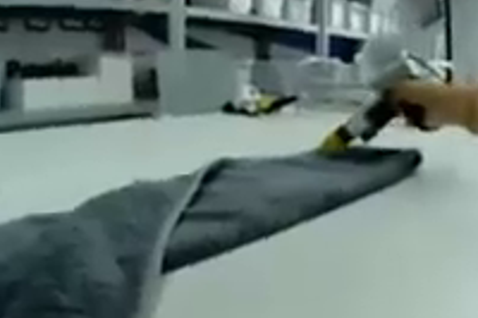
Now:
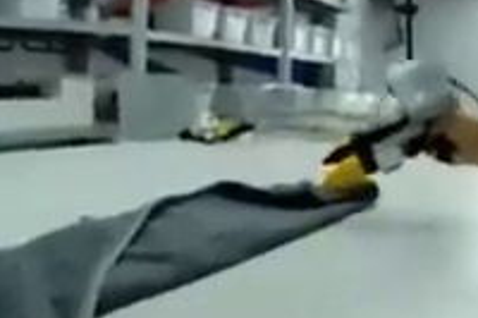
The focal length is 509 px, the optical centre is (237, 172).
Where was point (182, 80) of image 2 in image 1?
[221, 56]
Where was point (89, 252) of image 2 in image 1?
[150, 212]
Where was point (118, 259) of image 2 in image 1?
[180, 218]
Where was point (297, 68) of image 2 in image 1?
[335, 43]
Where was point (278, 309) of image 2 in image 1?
[341, 266]
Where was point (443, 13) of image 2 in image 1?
out of view
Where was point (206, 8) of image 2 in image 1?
out of view
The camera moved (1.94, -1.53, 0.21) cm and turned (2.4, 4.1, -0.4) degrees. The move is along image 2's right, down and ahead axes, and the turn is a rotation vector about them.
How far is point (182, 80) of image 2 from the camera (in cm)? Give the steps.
Same point in image 1: (221, 56)
Lens distortion: small
With the camera's turn undone = (221, 56) rotated by (-2.4, -4.1, 0.4) degrees = (185, 78)
Shift in x = 185 − 182 = 3 px, too small to triangulate
Depth by eye ≈ 275.2 cm
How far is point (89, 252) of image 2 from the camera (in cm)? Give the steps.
Same point in image 1: (150, 212)
Lens distortion: too large to triangulate
Depth by eye ≈ 40.1 cm
